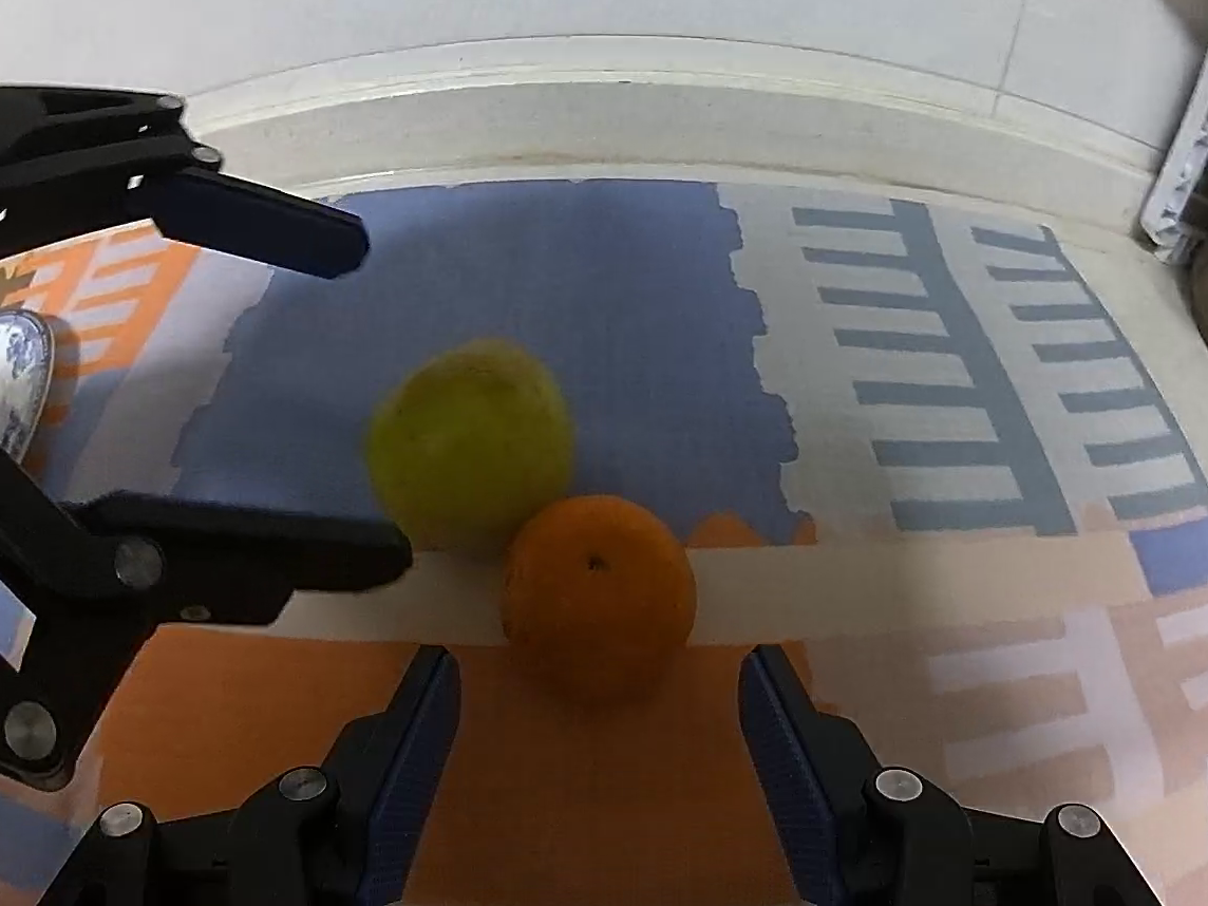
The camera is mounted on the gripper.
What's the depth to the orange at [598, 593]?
12.0 centimeters
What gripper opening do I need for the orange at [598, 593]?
3.8 centimeters
